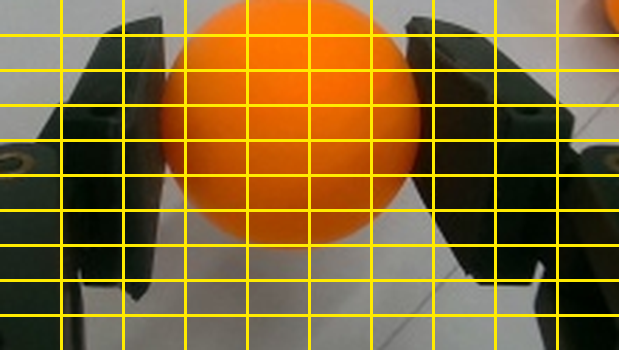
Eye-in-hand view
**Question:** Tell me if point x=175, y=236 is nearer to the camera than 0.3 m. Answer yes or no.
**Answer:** Yes.

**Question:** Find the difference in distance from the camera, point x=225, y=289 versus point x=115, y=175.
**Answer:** Approximately 0.055 m.

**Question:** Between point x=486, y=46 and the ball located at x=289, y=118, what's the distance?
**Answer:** Approximately 0.038 m.

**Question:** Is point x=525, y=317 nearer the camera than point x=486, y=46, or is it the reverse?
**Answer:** Point x=486, y=46.

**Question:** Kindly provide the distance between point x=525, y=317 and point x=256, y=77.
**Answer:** Approximately 0.097 m.

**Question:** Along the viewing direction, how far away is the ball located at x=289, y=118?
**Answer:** Approximately 0.085 m.

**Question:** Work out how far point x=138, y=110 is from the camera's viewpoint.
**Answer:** Approximately 0.083 m.

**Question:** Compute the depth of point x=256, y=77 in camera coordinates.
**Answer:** Approximately 0.086 m.

